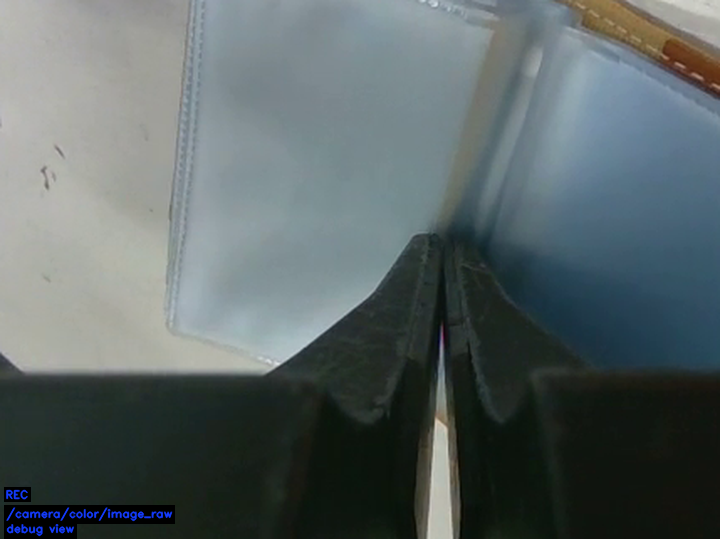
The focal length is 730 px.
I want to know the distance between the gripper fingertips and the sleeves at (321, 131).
around 1.4 in
